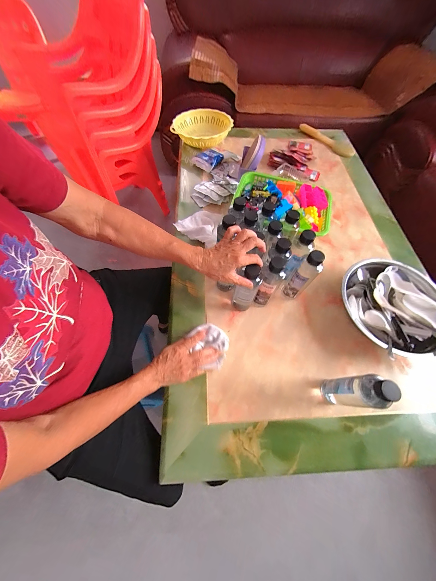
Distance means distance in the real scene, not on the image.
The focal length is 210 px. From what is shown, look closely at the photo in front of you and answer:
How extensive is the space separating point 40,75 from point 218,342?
4.624 feet

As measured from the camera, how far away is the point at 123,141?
3.060 feet

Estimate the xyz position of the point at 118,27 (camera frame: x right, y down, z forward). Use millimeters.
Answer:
(-389, -1028, 808)

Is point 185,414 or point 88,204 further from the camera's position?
point 185,414

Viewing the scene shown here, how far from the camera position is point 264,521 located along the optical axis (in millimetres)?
777

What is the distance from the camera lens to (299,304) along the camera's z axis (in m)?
0.579

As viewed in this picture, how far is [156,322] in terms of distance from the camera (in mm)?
1006

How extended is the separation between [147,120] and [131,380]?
1.105 metres

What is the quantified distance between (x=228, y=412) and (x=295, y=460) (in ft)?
0.517

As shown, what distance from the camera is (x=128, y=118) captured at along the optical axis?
0.944 metres

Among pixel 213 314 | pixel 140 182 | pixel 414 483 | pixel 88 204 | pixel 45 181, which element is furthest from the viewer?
pixel 140 182

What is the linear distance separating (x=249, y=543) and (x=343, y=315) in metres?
0.881

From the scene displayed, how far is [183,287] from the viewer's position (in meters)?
0.591

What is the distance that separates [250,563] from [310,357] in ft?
2.633

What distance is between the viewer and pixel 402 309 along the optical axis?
522 millimetres

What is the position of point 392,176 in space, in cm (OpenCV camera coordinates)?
(102.8, -67.0, 121.9)

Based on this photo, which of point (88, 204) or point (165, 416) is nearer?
point (88, 204)

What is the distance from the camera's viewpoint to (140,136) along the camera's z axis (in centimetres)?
96.0

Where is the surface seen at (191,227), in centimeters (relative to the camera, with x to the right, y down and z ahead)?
(-9.0, -21.0, 69.2)

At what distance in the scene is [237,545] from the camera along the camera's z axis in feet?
2.406

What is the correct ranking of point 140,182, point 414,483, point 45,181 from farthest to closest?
point 140,182
point 414,483
point 45,181

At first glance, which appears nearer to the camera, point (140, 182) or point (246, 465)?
point (246, 465)

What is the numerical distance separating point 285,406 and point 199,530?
2.338 feet
